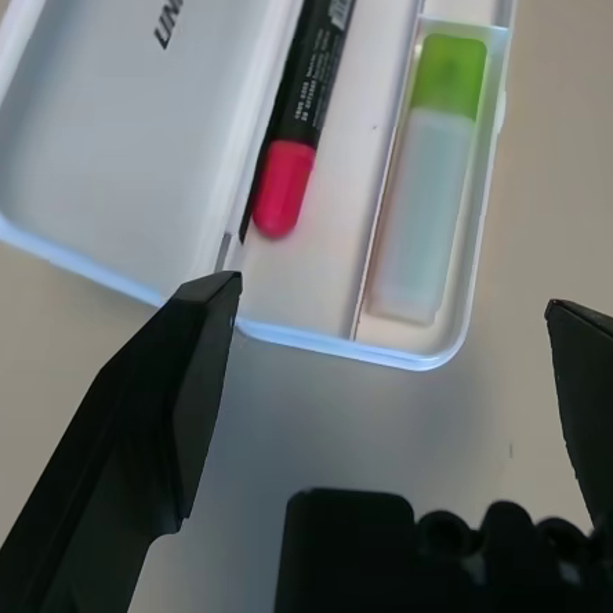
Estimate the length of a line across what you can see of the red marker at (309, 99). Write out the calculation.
Real span ≈ 1.9 cm
Edge pixels: (279, 91), (327, 104)
Apparent span = √((327 − 279)² + (104 − 91)²) = 50 px
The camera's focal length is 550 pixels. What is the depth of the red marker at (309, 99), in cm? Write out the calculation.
Depth = focal length × real span / apparent span = 550 × 1.9 / 50 = 20.9 cm
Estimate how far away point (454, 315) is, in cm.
19.2
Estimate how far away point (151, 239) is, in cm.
16.3
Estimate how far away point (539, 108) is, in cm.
21.7
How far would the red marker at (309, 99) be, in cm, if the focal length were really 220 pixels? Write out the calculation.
Depth = focal length × real span / apparent span = 220 × 1.9 / 50 = 8.4 cm
